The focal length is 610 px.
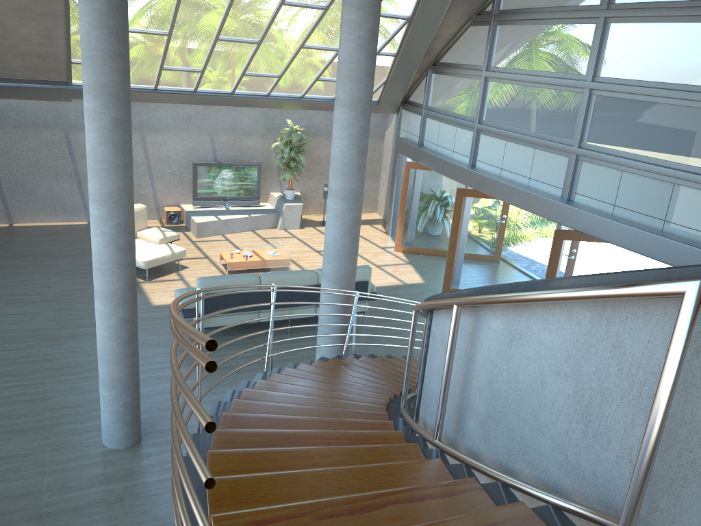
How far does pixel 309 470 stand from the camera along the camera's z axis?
2416 mm

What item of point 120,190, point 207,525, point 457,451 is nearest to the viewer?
point 207,525

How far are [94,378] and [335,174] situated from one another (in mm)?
3917

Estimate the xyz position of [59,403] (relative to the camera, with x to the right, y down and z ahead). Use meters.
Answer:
(-3.27, 1.57, 6.83)

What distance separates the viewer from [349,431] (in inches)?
123

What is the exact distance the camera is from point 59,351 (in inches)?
312

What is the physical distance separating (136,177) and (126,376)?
857cm

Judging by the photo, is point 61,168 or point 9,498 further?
point 61,168

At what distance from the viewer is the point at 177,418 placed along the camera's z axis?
1.52m

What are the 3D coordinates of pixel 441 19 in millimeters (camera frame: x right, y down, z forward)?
(1561, -4189, 10451)

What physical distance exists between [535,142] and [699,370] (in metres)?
8.08

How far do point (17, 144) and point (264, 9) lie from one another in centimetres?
627

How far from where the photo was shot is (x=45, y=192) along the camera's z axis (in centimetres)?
1287

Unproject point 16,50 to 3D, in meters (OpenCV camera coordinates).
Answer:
(-5.52, -3.51, 10.02)

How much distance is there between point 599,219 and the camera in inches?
310

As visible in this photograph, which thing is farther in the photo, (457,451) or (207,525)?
(457,451)

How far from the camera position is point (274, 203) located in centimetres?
1460

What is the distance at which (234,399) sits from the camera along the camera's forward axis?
3.76m

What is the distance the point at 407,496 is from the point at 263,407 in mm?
1726

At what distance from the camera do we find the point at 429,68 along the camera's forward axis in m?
12.5

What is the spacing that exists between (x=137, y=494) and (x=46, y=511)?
755 mm

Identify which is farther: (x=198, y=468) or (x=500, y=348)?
(x=500, y=348)

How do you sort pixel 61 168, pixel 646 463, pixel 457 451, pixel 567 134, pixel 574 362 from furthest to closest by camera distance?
pixel 61 168, pixel 567 134, pixel 457 451, pixel 574 362, pixel 646 463
